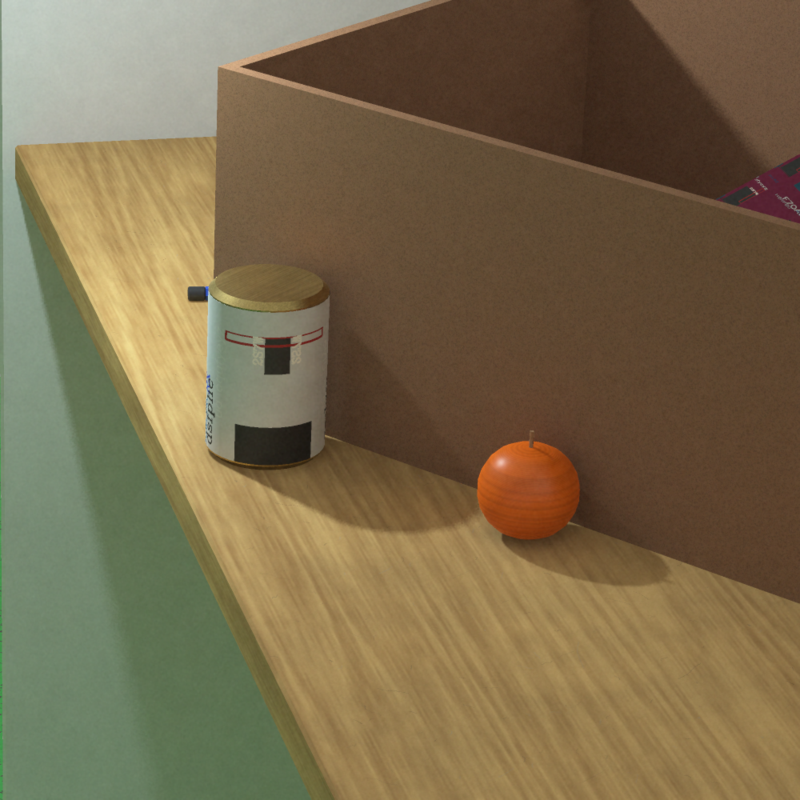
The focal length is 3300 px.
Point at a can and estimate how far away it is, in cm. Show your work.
Pixel: (266, 366)
Edges: (265, 469), (269, 264)
Span in pixels = √((269 − 265)² + (469 − 264)²) = 205 px
Real span ≈ 12.7 cm
Depth = focal length × real span ÷ span in pixels = 3300 × 12.7 ÷ 205 = 204.4 cm
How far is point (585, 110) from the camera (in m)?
2.371
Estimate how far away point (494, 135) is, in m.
2.290
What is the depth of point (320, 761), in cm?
169.0
